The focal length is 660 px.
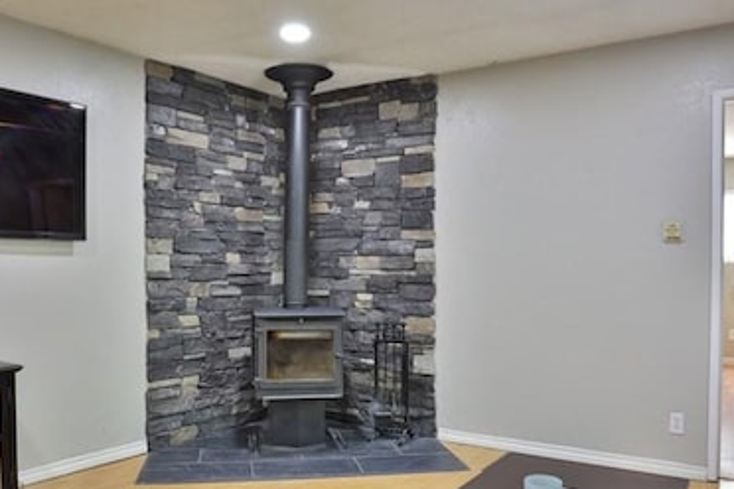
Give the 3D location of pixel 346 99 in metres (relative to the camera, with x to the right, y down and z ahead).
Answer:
(-0.15, -1.00, 4.67)

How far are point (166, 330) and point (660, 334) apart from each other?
2848 mm

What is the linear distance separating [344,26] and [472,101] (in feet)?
3.70

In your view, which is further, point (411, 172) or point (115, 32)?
point (411, 172)

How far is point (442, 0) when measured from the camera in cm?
315

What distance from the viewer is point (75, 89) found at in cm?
358

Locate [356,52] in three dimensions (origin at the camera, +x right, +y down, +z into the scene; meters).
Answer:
(-0.07, -1.10, 3.87)

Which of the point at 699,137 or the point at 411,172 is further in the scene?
the point at 411,172

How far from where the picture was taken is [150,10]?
323 cm

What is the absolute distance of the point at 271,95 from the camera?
15.7ft

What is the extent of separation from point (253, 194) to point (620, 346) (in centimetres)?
255

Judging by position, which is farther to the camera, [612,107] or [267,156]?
[267,156]

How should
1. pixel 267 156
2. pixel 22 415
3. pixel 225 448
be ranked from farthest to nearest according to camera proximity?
pixel 267 156, pixel 225 448, pixel 22 415

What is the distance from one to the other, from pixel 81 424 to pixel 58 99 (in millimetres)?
1760

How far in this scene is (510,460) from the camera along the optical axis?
7.64ft

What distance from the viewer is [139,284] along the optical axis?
12.7ft

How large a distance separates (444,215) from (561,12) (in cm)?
144

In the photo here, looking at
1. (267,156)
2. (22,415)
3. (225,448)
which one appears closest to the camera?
(22,415)

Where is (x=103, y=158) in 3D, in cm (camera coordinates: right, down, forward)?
(-149, -48, 370)

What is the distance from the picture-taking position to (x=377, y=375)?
14.6 ft

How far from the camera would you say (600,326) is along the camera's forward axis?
149 inches

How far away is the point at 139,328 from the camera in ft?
12.7

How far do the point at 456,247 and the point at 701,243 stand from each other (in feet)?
4.53
